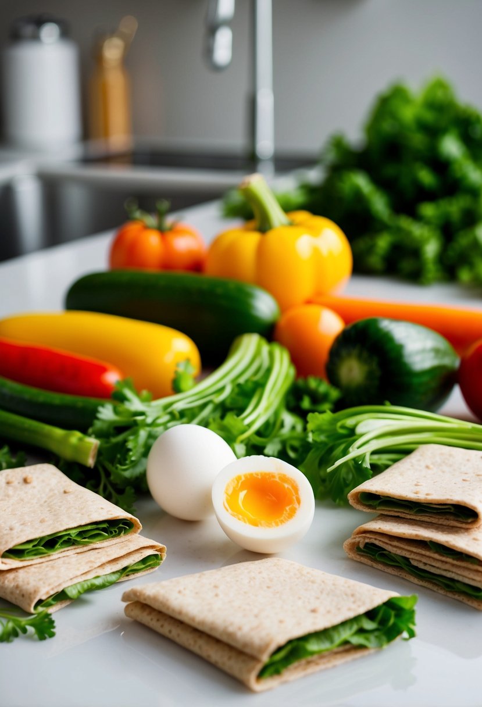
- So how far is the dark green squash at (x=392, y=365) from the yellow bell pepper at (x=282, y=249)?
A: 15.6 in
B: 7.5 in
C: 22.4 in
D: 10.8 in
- B
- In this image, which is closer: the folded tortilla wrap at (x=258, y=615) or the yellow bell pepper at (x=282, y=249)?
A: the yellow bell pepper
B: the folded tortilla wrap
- B
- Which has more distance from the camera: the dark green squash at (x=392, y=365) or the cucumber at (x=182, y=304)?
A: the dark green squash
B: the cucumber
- B
